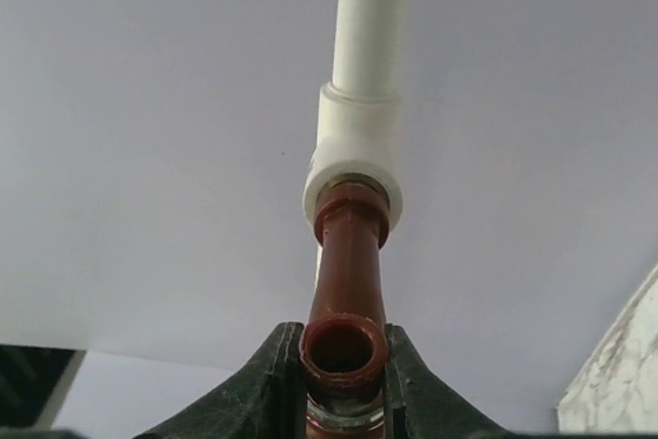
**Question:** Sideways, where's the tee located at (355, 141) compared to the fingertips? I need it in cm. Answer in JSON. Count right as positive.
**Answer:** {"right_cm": 0.2}

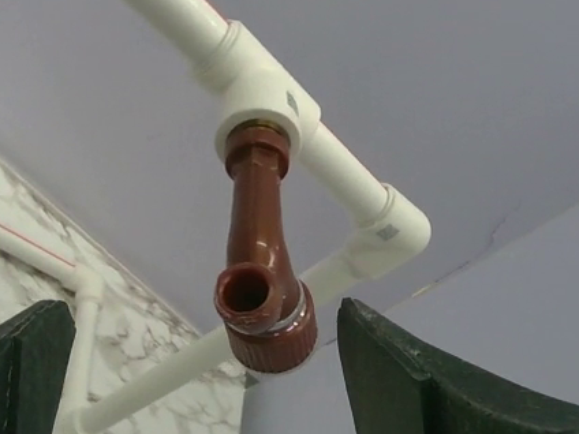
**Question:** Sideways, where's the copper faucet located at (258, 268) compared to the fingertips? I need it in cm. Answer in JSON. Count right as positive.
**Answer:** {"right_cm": 1.8}

